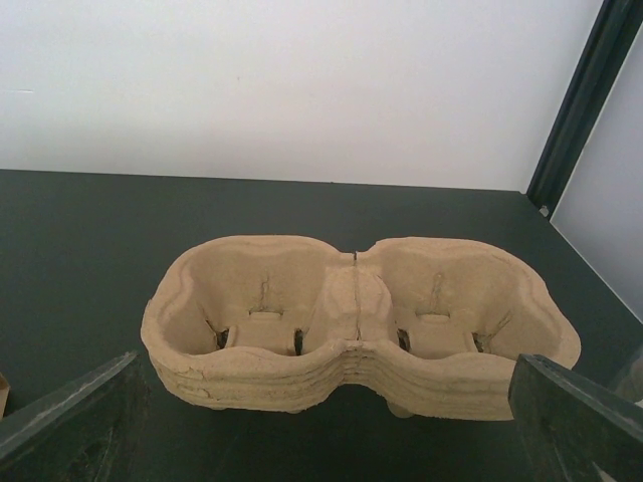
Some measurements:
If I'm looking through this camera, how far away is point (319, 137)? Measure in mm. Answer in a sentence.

From where the picture was taken, point (319, 137) is about 481 millimetres away.

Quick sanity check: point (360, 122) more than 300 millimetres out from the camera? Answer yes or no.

yes

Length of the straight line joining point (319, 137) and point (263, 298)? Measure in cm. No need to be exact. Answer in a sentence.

The Euclidean distance from point (319, 137) to point (263, 298) measures 28 centimetres.

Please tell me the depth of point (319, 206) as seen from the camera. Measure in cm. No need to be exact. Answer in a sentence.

The distance between the lens and point (319, 206) is 43 centimetres.

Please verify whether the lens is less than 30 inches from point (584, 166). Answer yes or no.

yes

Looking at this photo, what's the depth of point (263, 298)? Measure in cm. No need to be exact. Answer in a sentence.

The camera sees point (263, 298) at a depth of 25 centimetres.

